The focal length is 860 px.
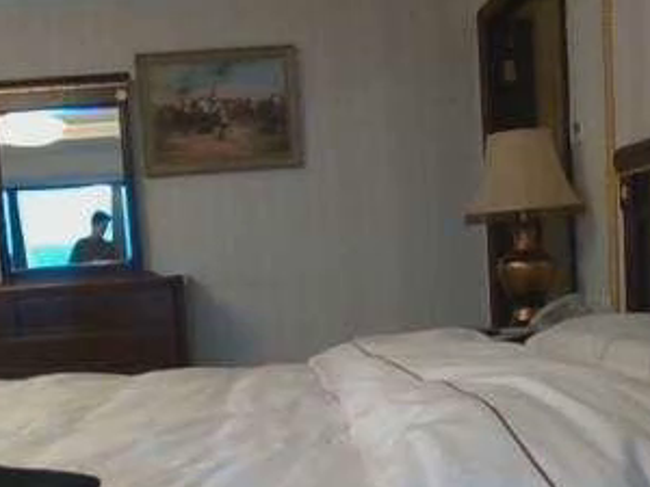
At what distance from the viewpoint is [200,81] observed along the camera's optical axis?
171.62 inches

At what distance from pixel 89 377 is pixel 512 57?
2.873 metres

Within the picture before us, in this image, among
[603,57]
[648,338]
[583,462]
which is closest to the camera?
[583,462]

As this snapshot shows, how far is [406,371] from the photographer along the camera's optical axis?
60.13 inches

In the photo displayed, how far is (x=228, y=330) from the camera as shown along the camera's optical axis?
4.340 m

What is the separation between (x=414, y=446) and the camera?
3.304ft

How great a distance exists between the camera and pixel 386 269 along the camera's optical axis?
4415 millimetres

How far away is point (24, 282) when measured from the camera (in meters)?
4.232

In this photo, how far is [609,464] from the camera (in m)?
0.842

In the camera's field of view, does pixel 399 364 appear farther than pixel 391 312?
No

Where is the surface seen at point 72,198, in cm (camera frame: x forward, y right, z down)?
(426.8, -124.9, -21.7)

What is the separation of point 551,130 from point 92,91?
7.275ft

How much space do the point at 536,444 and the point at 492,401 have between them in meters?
0.165

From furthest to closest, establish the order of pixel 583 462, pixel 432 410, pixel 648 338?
1. pixel 648 338
2. pixel 432 410
3. pixel 583 462

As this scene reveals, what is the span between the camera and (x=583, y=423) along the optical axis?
95.2 centimetres

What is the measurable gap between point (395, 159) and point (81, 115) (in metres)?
1.572

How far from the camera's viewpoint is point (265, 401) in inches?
66.45

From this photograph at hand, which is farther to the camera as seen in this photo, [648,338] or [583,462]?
[648,338]

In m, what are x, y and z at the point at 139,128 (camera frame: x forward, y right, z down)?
(4.324, -0.918, -0.558)

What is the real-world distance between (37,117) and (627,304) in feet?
9.621

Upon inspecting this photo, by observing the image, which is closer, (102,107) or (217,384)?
(217,384)

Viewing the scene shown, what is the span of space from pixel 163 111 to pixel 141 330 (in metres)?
1.155

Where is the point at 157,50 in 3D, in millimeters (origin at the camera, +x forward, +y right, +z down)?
(4348, -829, -938)
